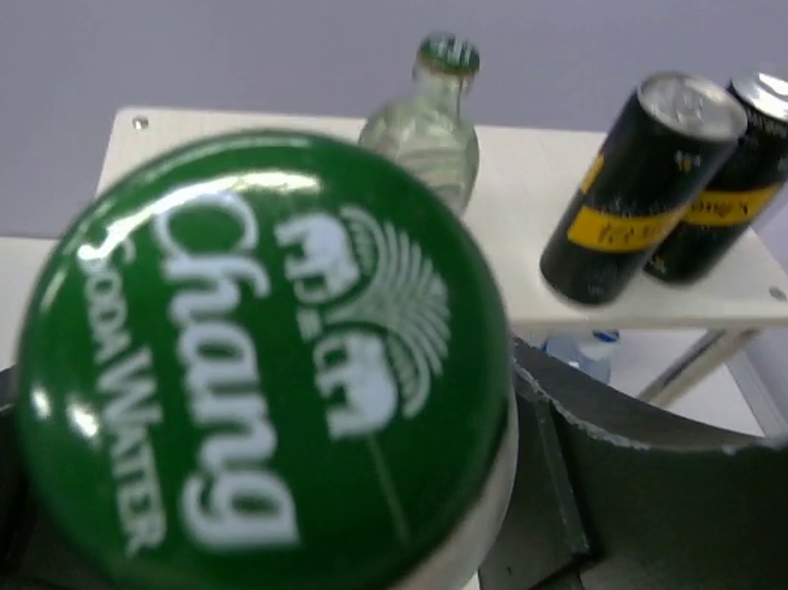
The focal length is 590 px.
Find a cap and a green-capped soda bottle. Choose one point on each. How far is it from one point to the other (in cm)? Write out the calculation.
Cap: pixel (445, 54), depth ~ 25.5 cm
Green-capped soda bottle: pixel (265, 402), depth ~ 6.7 cm
Difference across the image ~ 11.2 cm
Depth difference = 25.5 - 6.7 = 18.8 cm
Distance = sqrt(difference across the image**2 + depth difference**2) = sqrt(11.2**2 + 18.8**2) = 21.9 cm
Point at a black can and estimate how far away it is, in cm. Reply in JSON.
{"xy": [778, 96], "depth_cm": 31.4}
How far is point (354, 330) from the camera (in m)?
0.072
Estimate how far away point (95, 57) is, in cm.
59.9
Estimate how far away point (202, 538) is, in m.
0.062
